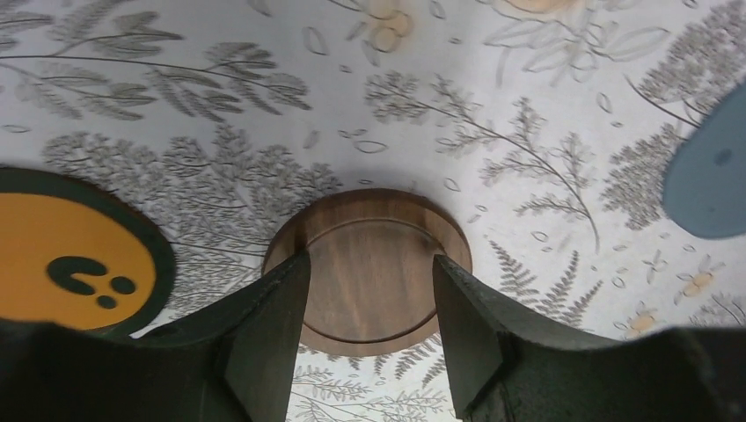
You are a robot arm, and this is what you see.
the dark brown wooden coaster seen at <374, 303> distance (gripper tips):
3 cm
